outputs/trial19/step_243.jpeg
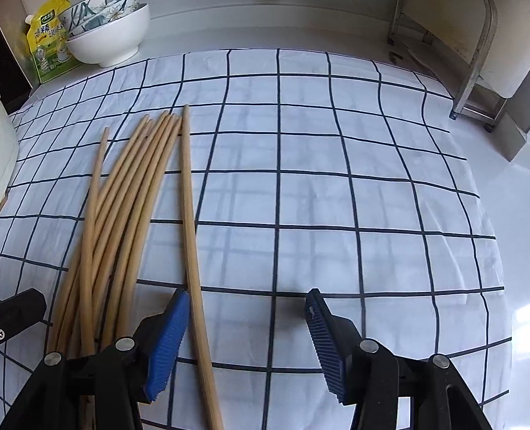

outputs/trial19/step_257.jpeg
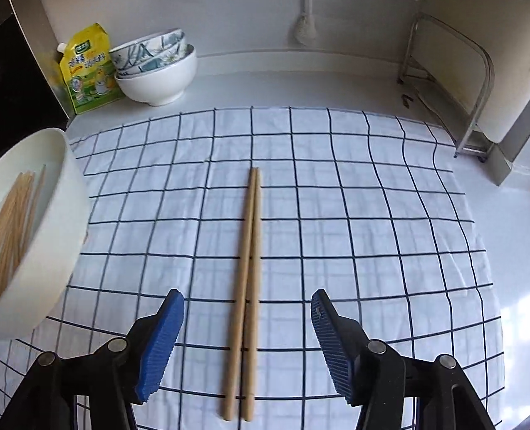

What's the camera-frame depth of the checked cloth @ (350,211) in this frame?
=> 9 inches
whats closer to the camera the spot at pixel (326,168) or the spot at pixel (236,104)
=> The spot at pixel (326,168)
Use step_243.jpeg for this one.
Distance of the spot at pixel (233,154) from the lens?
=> 7 inches
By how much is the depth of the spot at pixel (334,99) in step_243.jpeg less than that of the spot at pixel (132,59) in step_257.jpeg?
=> 2 inches
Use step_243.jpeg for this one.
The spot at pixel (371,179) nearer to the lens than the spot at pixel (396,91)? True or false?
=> True
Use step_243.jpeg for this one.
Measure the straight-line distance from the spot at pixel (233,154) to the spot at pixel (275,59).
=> 5 inches
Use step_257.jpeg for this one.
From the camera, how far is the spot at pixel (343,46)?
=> 15 inches
